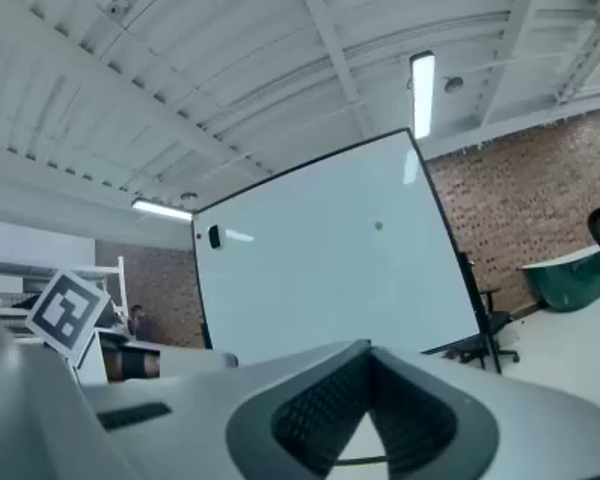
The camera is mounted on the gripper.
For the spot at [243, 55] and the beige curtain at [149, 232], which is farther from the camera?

can't see any beige curtain

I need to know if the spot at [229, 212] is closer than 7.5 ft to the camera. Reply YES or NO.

YES

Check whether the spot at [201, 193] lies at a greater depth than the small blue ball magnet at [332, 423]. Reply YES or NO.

small blue ball magnet not found

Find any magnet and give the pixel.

[379, 225]

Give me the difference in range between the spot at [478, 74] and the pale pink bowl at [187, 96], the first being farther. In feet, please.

no pale pink bowl in this image

